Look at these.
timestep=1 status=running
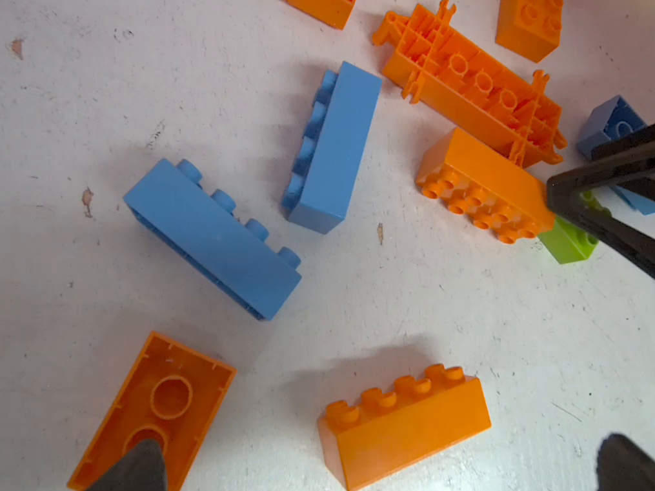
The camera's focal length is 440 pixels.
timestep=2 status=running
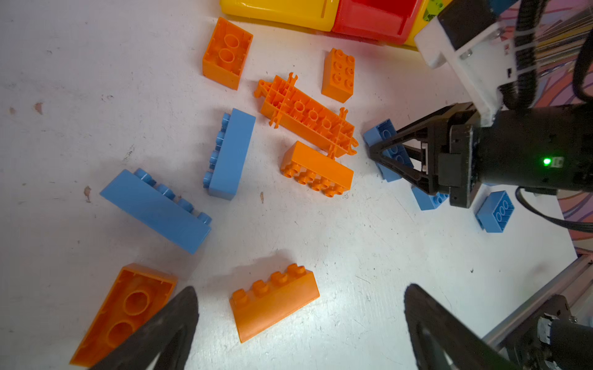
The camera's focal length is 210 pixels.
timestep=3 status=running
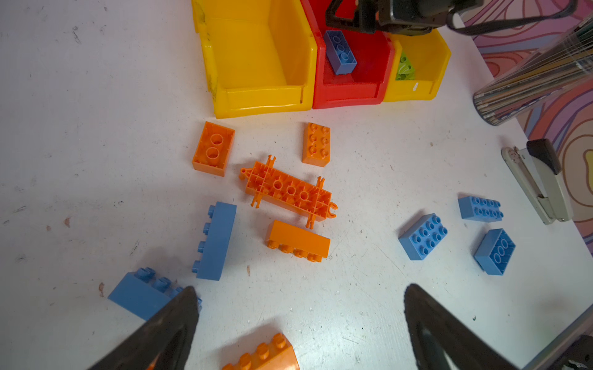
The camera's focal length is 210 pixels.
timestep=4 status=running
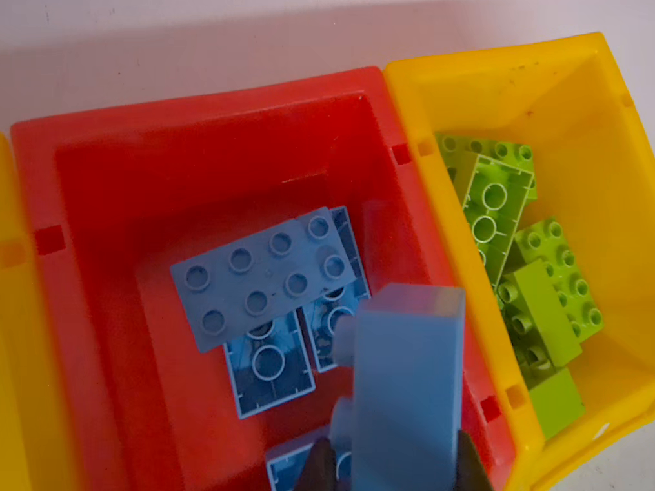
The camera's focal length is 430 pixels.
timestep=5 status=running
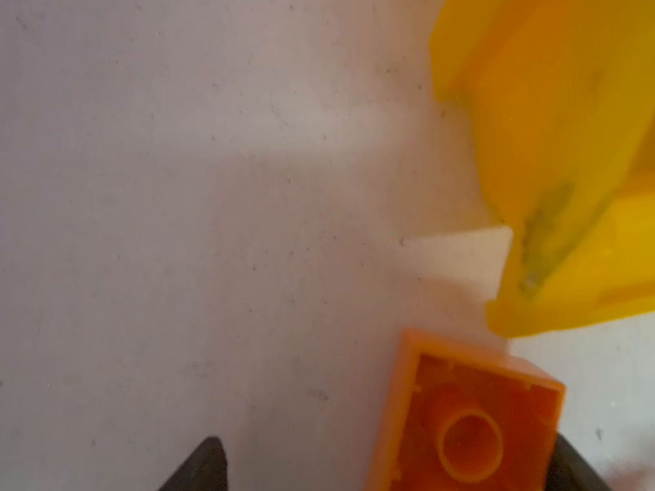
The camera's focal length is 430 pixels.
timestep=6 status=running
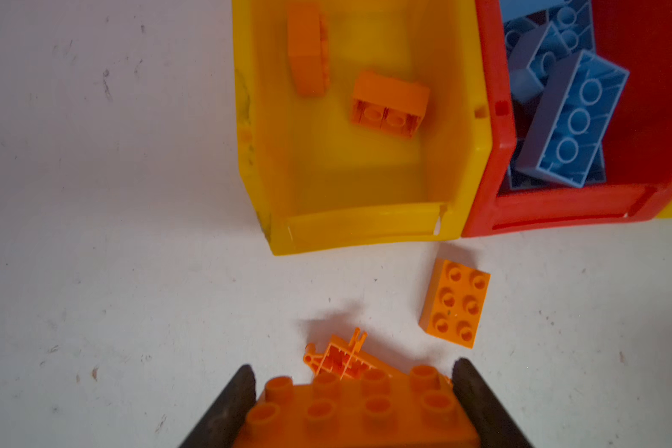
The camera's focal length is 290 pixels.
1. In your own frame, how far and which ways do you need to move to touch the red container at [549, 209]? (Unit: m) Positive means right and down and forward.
(+0.128, -0.016, +0.095)
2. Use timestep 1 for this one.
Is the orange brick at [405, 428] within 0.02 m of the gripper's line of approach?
no
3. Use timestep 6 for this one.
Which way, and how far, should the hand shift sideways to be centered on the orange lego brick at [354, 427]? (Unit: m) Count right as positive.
+0.004
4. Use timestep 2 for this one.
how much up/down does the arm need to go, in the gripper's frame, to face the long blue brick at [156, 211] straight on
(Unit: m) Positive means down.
-0.012
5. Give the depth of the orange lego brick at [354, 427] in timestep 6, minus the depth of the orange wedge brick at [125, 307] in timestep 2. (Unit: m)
-0.049
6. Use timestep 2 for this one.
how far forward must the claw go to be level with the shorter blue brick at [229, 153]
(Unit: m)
0.090
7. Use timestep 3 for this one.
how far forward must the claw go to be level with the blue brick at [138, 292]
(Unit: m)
0.048
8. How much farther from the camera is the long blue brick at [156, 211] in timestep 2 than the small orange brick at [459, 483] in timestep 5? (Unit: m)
0.044
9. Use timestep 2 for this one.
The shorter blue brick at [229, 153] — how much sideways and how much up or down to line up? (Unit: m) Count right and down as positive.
(-0.051, -0.035)
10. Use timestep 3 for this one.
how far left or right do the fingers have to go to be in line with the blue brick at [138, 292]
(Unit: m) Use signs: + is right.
-0.123
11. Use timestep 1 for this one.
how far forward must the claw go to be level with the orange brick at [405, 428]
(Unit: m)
0.053
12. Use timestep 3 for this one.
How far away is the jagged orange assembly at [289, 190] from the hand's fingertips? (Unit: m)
0.154
